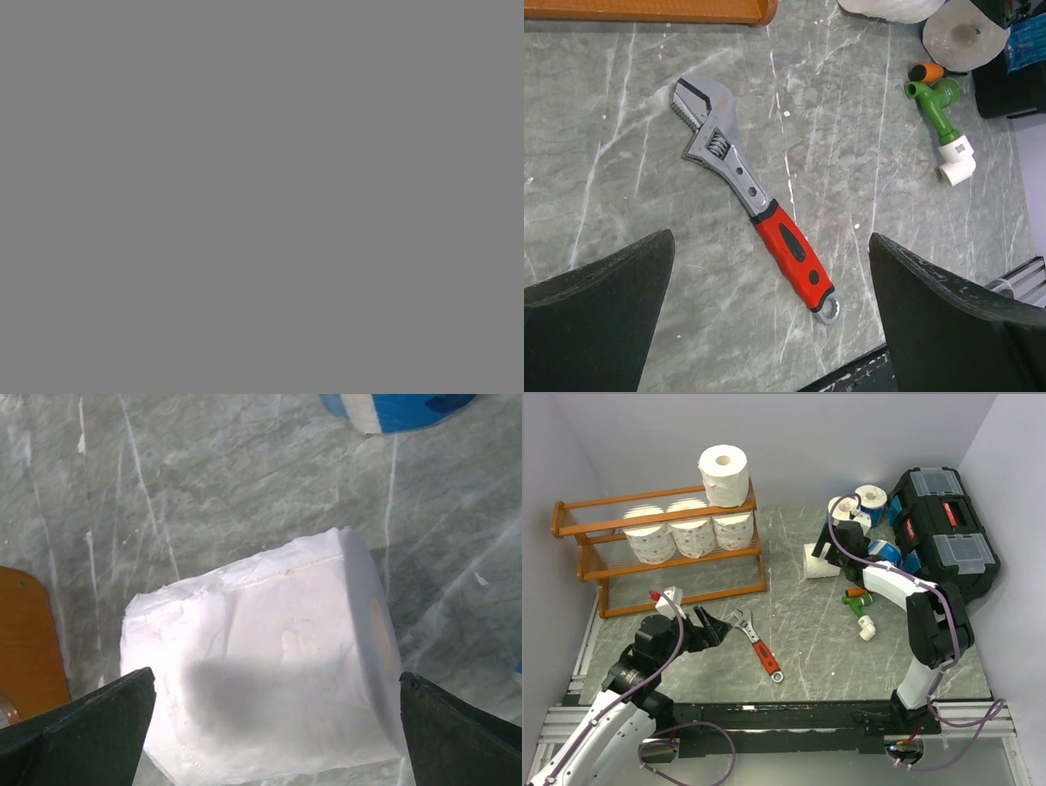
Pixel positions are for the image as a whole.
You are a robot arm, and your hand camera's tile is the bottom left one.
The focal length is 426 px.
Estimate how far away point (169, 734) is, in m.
0.171
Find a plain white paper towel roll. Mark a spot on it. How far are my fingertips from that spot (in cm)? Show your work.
Where the fingertips would meet: at (273, 681), depth ≈ 14.9 cm
Plain white paper towel roll: at (259, 658), depth ≈ 15.4 cm
Forward = object depth - fingertip depth = 15.4 - 14.9 = 0.5 cm
Right of the fingertips ≈ -0.5 cm
Down from the fingertips ≈ -0.7 cm
Total distance = sqrt(forward^2 + right^2 + down^2) = sqrt(0.5^2 + (-0.5)^2 + (-0.7)^2) = 1.0 cm
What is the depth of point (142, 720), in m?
0.140
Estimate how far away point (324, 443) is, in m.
0.259
